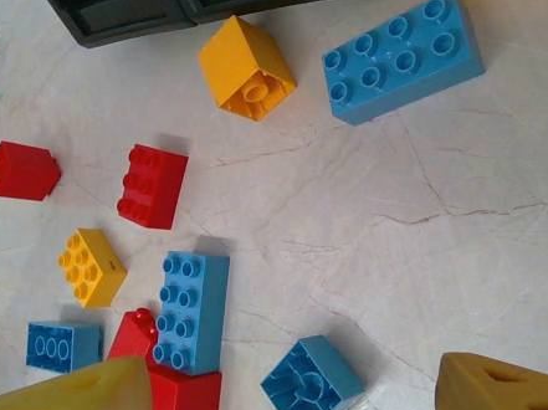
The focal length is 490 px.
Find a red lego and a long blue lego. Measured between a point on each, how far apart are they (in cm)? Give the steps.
Red lego: pixel (22, 172), depth ≈ 37.7 cm
Long blue lego: pixel (423, 52), depth ≈ 19.7 cm
Gap in the image plane ≈ 26.2 cm
Depth gap = 37.7 - 19.7 = 18.0 cm
Straight-line distance = sqrt(gap in the image plane^2 + depth gap^2) = sqrt(26.2^2 + 18.0^2) = 31.8 cm
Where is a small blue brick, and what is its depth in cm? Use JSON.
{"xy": [312, 385], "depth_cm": 21.9}
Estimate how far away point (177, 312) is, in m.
0.268
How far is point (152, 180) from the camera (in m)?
0.295
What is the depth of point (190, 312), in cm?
26.2
